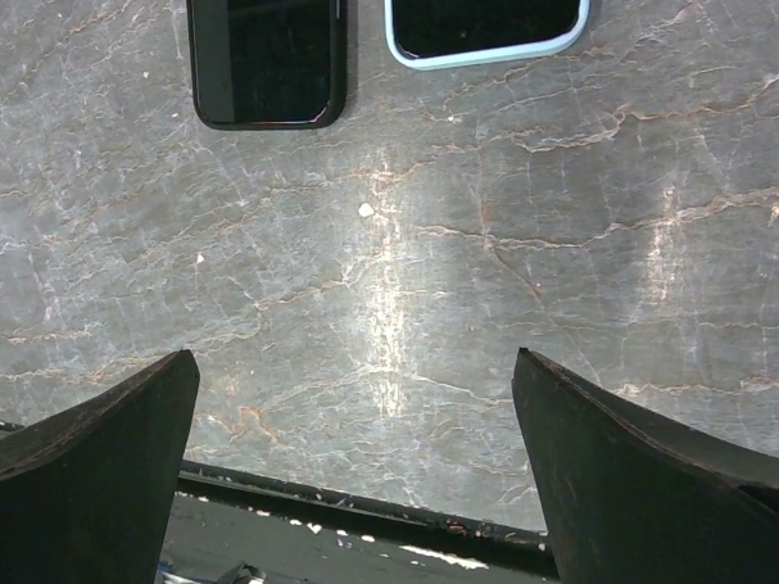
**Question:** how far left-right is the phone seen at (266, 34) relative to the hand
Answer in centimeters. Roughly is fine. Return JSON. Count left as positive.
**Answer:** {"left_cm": 4}

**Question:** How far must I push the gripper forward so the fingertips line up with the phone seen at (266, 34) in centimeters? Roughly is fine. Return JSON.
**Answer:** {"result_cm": 16}

